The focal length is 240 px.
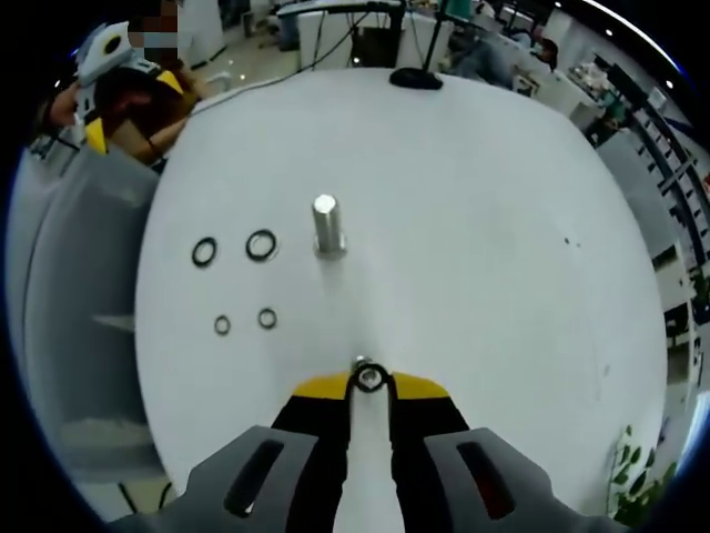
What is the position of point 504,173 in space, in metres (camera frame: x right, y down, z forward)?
(0.209, -0.144, 0.280)

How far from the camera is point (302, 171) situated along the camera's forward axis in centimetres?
25.1

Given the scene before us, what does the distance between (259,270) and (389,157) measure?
20.2 centimetres

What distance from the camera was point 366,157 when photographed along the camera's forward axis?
10.41 inches

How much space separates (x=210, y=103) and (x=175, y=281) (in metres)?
0.395

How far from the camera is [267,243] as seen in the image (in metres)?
0.216

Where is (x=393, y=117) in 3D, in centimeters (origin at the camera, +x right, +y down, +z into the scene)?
(4.7, -23.5, 30.3)

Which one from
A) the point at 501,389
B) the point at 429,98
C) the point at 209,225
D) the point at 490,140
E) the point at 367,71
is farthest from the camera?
the point at 367,71

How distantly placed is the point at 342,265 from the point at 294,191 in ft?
0.337

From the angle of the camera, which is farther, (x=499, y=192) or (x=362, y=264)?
(x=499, y=192)

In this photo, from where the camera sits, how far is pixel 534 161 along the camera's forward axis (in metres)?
0.308

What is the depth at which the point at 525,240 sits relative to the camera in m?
0.241

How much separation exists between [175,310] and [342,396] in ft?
0.696

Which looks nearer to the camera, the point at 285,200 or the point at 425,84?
the point at 285,200

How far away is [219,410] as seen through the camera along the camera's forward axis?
15.7 centimetres

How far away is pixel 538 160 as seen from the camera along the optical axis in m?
0.312

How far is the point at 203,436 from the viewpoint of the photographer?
0.144 metres
